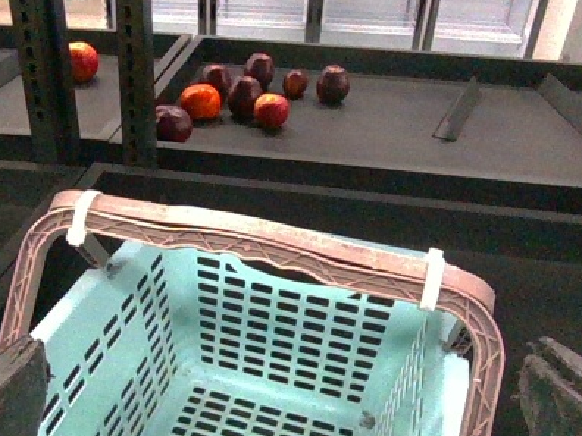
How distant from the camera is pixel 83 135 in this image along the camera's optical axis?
0.932 m

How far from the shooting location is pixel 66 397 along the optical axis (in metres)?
0.399

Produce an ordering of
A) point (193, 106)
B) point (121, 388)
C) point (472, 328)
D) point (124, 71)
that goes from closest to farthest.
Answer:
point (472, 328), point (121, 388), point (124, 71), point (193, 106)

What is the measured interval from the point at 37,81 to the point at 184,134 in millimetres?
335

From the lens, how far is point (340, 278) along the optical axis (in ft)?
1.023

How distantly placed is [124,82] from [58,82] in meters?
0.112

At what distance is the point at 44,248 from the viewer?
1.174ft

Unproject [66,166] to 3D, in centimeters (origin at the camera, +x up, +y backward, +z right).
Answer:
(8.1, -89.3, -35.2)

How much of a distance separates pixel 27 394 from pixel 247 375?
0.550 m

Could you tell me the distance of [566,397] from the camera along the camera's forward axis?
0.299 feet

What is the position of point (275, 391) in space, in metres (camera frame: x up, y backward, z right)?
(-0.183, -0.619, -0.017)

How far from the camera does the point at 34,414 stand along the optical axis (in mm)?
91

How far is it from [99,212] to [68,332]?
107 mm

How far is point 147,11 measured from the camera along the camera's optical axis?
30.53 inches

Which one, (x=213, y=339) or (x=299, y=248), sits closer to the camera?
(x=299, y=248)

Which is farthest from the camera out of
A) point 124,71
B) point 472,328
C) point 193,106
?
point 193,106

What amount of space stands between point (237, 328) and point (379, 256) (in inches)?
12.25

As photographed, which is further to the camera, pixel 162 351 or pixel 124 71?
pixel 124 71

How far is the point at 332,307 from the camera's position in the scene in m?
0.553

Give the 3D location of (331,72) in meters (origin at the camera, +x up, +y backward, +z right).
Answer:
(0.345, -1.415, 0.093)

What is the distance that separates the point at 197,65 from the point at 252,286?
107.0 centimetres

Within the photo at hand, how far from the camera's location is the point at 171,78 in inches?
50.40
